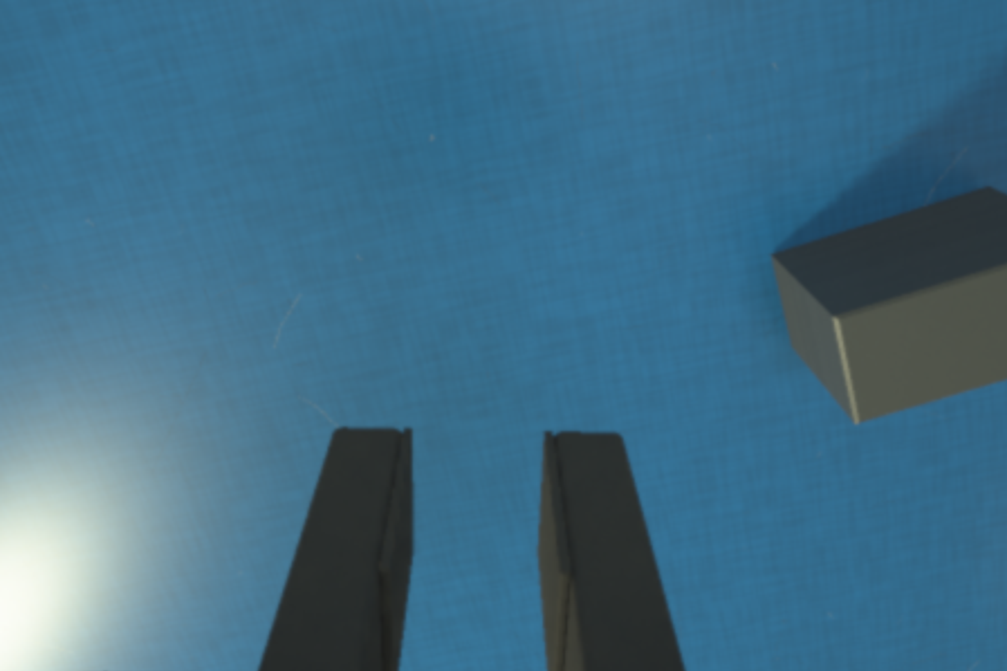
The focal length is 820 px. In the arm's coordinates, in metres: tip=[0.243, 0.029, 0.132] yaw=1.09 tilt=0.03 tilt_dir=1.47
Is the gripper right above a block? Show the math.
Block: pixel (940, 301)
Where the gripper would land: (471, 233)
Offset right in the picture ≈ 0.092 m
Offset up in the picture ≈ -0.001 m
Picture right, in the arm's axes = (cos(yaw), sin(yaw)) = (cos(1.09), sin(1.09)) = (0.462, 0.887)
Picture up, in the arm's axes = (-sin(yaw), cos(yaw)) = (-0.887, 0.462)
Move = offset right × picture right + offset up × picture up = 0.092 × (0.462, 0.887) + (-0.001) × (-0.887, 0.462) = (0.043, 0.081) m
Goal = tip + move = (0.243, 0.029) + (0.043, 0.081) = (0.286, 0.110) m
Distance to move = √(0.043² + 0.081²) = 0.092 m
Lined up (within 0.02 m)? 0.092 ≥ 0.02, so no
